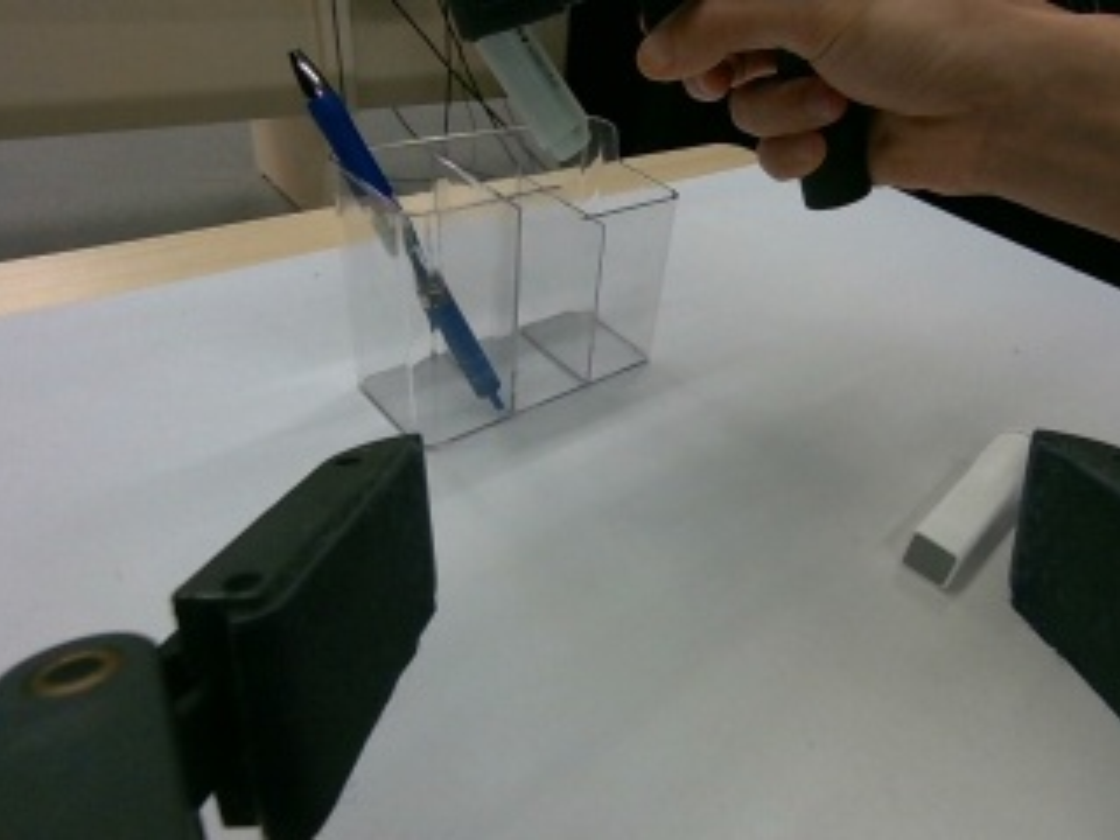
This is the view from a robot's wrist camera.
Is the breadth of the holder at 544,236 smaller than 30 cm?
Yes.
